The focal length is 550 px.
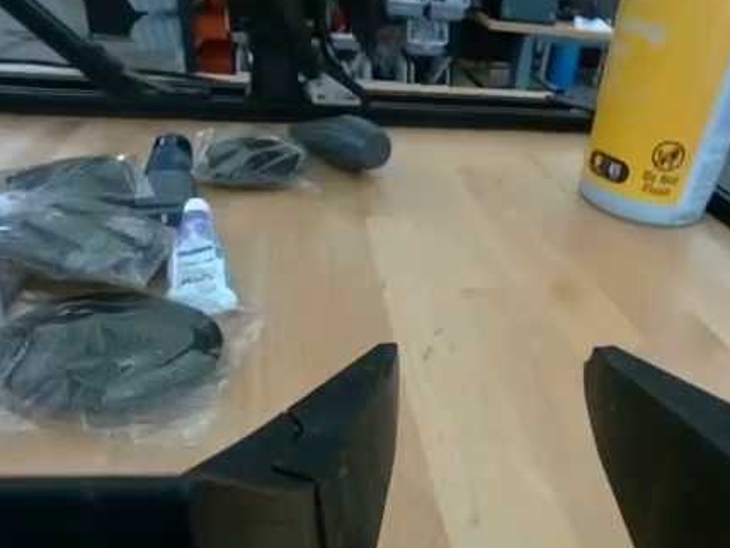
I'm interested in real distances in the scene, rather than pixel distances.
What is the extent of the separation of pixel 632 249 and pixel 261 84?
0.386 m

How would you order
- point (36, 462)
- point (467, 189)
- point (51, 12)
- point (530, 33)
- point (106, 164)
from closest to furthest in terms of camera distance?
point (36, 462), point (106, 164), point (467, 189), point (51, 12), point (530, 33)

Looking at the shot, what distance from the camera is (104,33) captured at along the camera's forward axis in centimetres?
356.0

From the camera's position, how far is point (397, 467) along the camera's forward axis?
21.9 cm

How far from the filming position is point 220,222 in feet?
1.271

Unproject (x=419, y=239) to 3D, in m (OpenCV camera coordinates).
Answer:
(0.039, -0.024, 0.381)

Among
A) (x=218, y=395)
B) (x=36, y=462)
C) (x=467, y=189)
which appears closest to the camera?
(x=36, y=462)

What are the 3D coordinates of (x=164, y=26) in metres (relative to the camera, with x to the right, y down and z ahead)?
(-0.803, -1.007, 2.377)

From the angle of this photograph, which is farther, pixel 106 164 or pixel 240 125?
pixel 240 125

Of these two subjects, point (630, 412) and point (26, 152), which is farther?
point (26, 152)

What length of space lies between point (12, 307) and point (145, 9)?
2.435 meters

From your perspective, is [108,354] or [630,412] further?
[108,354]

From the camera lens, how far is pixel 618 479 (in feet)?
0.287

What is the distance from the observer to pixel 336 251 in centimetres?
36.2

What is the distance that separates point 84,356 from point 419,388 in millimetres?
146

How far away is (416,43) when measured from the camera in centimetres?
196.9

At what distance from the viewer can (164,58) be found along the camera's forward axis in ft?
8.043

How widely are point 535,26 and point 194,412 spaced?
6.664 feet

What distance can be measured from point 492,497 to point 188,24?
2445 mm

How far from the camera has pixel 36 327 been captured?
10.63 inches

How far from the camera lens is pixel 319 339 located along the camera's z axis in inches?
11.23

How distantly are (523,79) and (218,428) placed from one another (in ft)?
7.694

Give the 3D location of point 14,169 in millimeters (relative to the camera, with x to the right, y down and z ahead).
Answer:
(-253, -77, 442)
